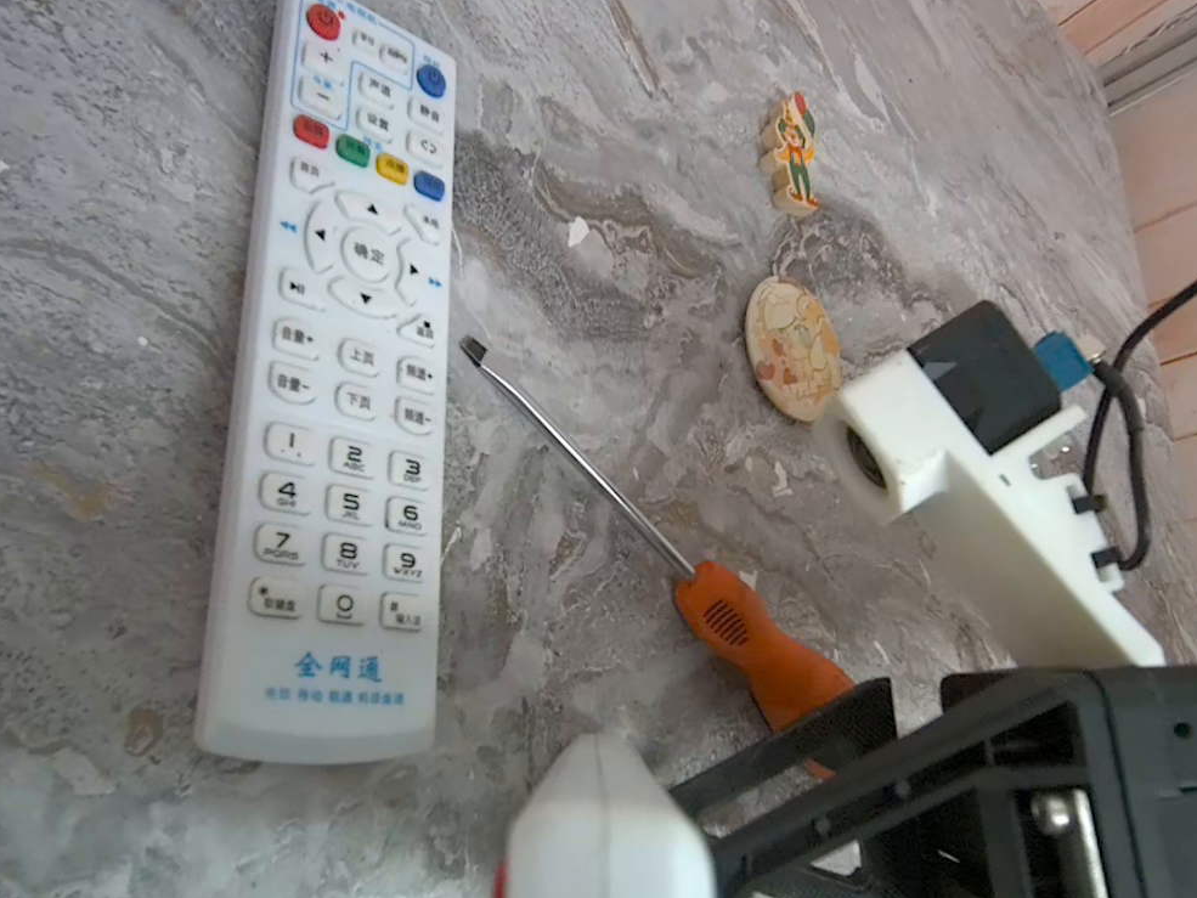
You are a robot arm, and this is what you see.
<question>In the camera's view, which way would the white remote control need to slide to line up with the round wooden disc: left or right?</question>
<answer>right</answer>
<question>If a photographer sorted just the round wooden disc and the white remote control into near and far layers, would the white remote control go in the background or the foreground?</question>
<answer>the foreground</answer>
<question>To make the round wooden disc's bounding box enclose the white remote control as well, do you extend it on the left or right side?</question>
<answer>left</answer>
<question>Discarding the one that sits higher in the picture, which of the white remote control or the round wooden disc is kept?</question>
<answer>the white remote control</answer>
<question>If this were one lens of a stereo pair, which would show the larger disparity between left and right images: the white remote control or the round wooden disc?</question>
<answer>the white remote control</answer>
